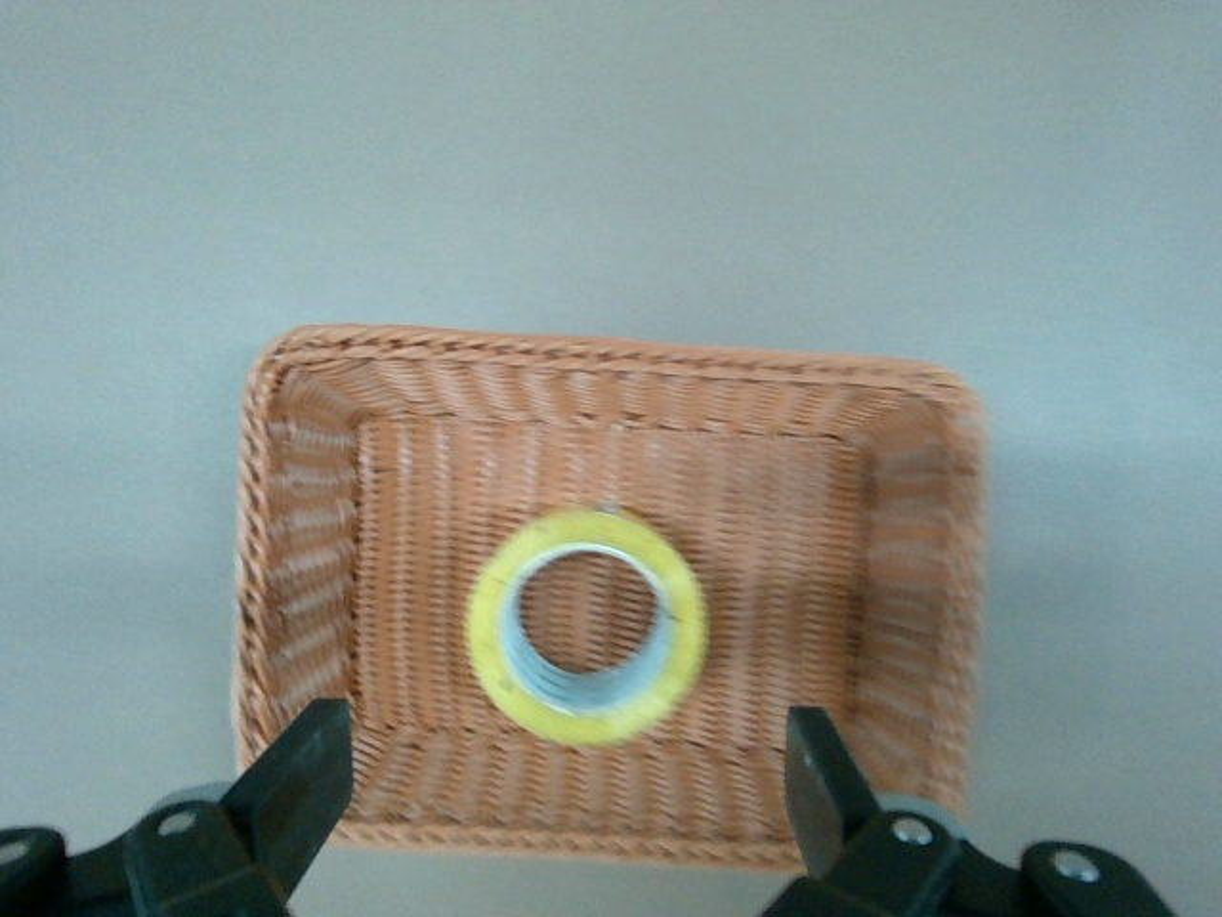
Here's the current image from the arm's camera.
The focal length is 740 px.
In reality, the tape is 11 centimetres wide.
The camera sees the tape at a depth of 36 centimetres.
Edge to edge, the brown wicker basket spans 24 centimetres.
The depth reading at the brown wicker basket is 40 centimetres.
